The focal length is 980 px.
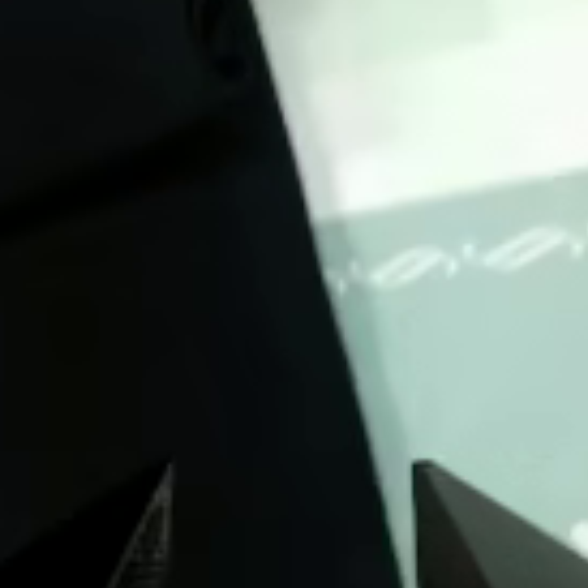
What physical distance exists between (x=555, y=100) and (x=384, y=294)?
0.079 m

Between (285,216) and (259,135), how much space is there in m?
0.025

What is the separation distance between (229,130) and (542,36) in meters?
0.091

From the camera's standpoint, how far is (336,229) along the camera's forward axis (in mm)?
311

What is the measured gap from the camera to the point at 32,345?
0.986 feet

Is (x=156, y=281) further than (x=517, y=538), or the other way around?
(x=156, y=281)

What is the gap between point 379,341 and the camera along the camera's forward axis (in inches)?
12.39

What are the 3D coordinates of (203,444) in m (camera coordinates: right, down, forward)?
(-0.027, 0.045, 0.296)

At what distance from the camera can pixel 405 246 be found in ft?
0.996

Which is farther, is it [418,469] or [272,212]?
[272,212]

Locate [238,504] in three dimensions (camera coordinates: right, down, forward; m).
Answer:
(-0.017, 0.064, 0.297)

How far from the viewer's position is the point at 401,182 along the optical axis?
298mm

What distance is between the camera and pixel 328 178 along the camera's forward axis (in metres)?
0.308

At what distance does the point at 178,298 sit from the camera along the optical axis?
29.3cm

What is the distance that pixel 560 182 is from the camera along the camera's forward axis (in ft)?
0.914

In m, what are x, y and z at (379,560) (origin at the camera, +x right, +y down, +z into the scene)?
(0.026, 0.081, 0.299)

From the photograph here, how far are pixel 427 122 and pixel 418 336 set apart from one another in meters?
0.067

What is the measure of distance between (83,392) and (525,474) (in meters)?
0.138

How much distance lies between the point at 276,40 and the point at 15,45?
0.078m

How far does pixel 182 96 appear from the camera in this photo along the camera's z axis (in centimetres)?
28.5
